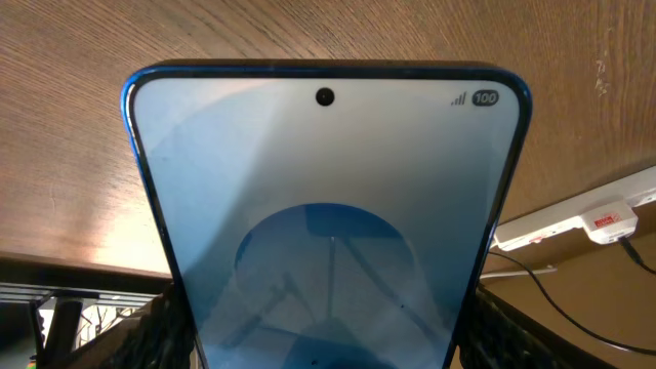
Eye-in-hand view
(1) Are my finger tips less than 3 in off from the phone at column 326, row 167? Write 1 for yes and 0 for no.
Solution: 1
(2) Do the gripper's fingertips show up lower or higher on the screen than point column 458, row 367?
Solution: higher
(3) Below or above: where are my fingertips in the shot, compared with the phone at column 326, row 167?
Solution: below
